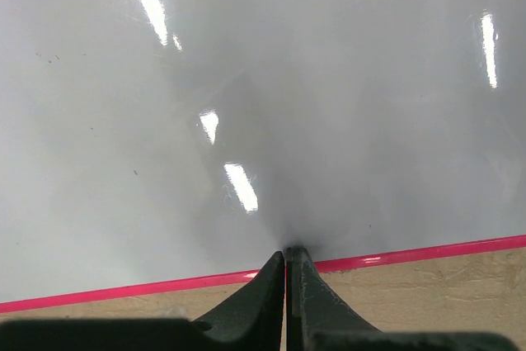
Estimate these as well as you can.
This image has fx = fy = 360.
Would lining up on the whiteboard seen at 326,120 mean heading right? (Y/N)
Y
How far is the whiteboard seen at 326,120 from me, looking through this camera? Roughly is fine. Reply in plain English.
Estimated at 125mm.
